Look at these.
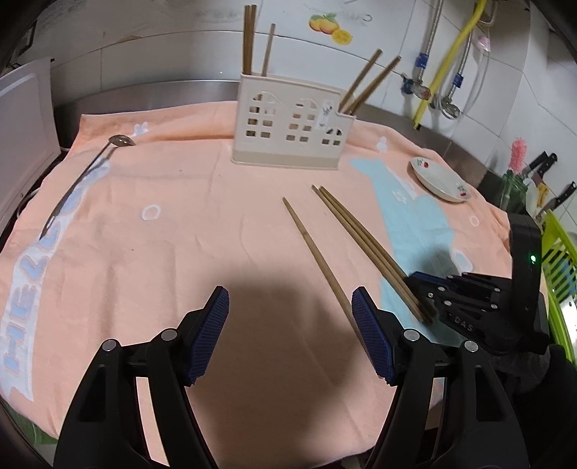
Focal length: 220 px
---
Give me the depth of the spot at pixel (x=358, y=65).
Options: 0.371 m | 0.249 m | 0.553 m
0.371 m
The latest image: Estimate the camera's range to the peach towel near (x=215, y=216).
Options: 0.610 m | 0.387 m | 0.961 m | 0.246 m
0.246 m
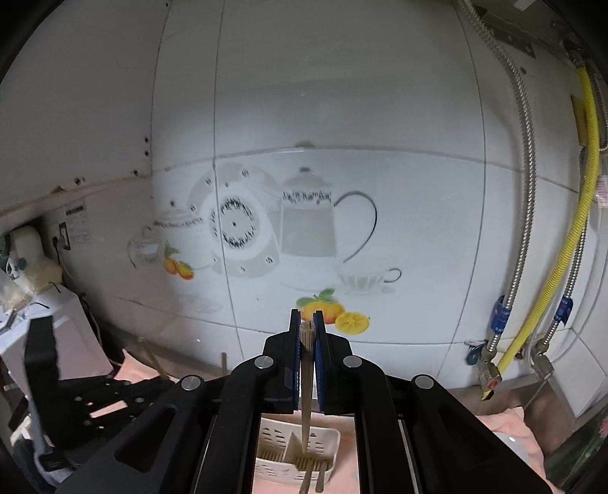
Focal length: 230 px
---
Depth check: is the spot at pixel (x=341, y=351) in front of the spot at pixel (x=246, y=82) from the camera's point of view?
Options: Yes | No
Yes
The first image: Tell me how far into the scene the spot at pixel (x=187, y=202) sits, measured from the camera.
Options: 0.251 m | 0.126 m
0.251 m
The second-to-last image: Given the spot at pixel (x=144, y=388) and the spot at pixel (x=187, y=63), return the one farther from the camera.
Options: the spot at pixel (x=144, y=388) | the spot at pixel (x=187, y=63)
the spot at pixel (x=187, y=63)
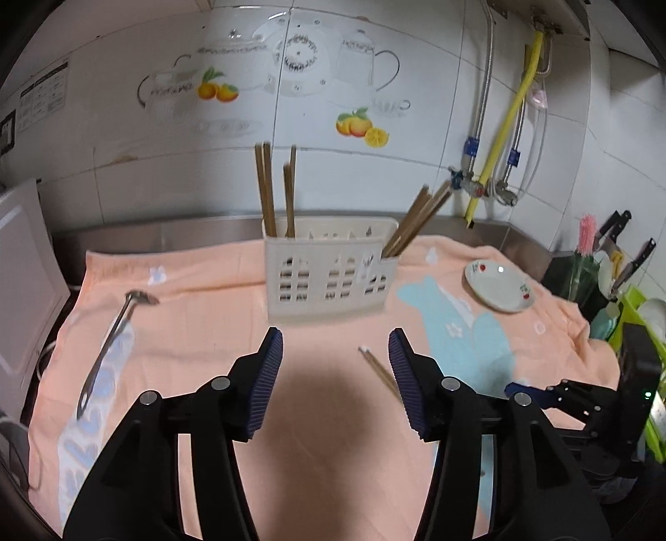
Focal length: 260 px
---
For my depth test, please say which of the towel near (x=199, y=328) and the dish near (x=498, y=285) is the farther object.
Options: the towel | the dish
the dish
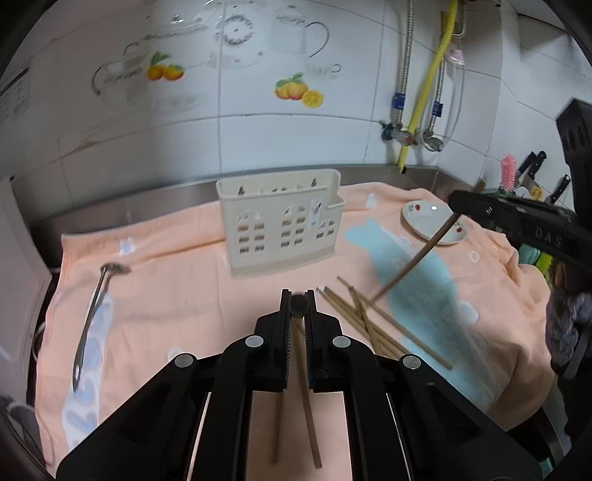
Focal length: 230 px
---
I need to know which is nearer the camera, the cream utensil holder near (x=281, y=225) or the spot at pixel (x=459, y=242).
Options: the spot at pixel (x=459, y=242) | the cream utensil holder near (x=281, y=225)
the cream utensil holder near (x=281, y=225)
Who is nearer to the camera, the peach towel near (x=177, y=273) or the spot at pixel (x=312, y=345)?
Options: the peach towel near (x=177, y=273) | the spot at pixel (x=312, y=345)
the spot at pixel (x=312, y=345)
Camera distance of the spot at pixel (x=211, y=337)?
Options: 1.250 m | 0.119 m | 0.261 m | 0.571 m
0.261 m
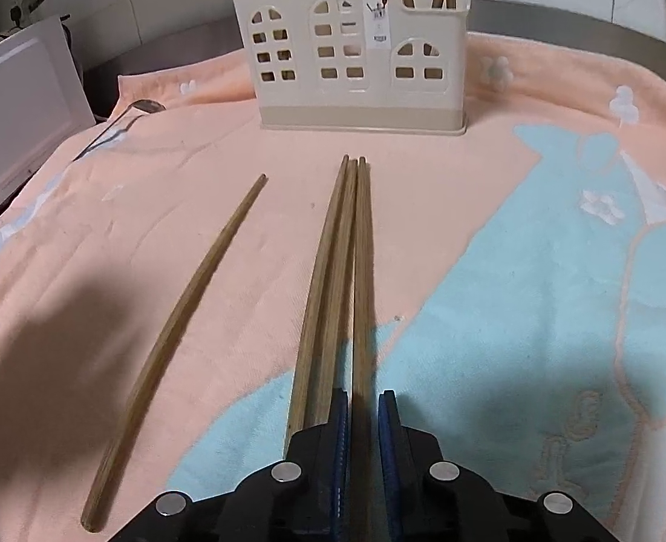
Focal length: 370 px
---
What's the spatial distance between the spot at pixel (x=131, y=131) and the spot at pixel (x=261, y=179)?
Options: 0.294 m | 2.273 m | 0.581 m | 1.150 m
0.294 m
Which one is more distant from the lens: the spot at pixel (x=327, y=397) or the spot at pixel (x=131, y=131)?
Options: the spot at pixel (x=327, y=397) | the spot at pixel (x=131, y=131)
the spot at pixel (x=131, y=131)
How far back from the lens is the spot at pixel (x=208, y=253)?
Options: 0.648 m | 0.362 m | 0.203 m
0.203 m
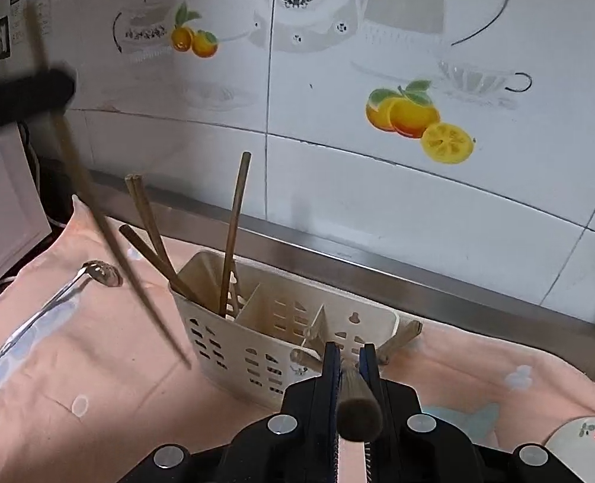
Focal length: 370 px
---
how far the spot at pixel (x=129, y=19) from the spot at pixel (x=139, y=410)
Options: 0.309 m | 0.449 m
0.449 m
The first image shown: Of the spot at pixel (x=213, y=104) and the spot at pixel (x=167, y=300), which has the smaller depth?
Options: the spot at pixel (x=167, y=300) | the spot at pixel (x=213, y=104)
the spot at pixel (x=167, y=300)
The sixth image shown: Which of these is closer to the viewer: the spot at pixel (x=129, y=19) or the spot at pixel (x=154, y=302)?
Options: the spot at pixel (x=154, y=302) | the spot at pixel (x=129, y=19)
the spot at pixel (x=129, y=19)
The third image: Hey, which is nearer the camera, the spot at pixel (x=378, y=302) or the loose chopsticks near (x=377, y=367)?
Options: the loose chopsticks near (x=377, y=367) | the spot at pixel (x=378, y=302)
the loose chopsticks near (x=377, y=367)
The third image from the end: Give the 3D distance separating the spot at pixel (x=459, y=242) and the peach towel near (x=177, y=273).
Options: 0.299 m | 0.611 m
0.611 m
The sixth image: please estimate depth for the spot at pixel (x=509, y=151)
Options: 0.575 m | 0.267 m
0.267 m
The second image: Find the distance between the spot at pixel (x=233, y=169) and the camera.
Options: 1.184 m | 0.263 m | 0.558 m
0.263 m
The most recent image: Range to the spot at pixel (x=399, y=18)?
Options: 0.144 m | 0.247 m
0.247 m
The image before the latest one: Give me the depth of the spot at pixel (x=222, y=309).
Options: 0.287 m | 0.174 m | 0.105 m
0.174 m
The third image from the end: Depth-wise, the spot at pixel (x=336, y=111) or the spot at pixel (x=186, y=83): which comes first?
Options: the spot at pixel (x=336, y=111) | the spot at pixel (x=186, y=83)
the spot at pixel (x=186, y=83)
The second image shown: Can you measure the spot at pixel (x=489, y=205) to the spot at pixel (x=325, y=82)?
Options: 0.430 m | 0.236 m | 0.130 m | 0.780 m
0.236 m
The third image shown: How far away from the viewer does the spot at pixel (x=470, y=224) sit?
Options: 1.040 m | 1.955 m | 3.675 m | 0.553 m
0.553 m
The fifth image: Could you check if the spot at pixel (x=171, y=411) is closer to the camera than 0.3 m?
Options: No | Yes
Yes
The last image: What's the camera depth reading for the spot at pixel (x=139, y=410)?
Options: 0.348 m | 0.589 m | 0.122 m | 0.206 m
0.348 m
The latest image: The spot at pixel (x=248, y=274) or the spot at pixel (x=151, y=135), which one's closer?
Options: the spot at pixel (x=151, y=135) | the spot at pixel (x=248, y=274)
the spot at pixel (x=248, y=274)
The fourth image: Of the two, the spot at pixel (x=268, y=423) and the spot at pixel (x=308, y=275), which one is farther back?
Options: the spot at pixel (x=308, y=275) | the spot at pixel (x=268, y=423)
the spot at pixel (x=308, y=275)
